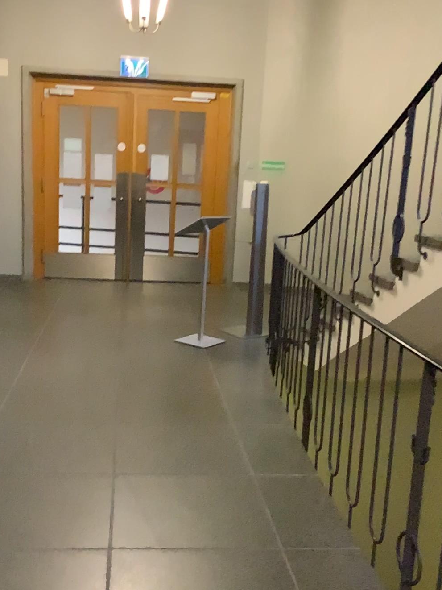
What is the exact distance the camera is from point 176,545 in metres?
2.77

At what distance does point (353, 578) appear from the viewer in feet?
8.61

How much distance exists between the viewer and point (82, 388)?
448 centimetres

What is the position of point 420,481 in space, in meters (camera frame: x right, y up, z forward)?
(0.67, -0.63, 2.39)

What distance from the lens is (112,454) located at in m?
3.56

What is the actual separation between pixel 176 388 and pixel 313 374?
1087 millimetres

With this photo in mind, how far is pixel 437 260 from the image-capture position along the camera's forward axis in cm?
404

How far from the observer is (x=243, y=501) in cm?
318

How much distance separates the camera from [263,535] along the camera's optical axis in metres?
2.89

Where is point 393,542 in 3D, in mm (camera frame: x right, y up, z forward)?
(625, -895, 2584)

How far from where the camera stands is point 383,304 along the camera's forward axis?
460 cm

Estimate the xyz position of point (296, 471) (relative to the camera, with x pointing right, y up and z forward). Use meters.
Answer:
(0.38, -0.88, 3.55)

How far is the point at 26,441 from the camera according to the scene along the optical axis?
3.64 m
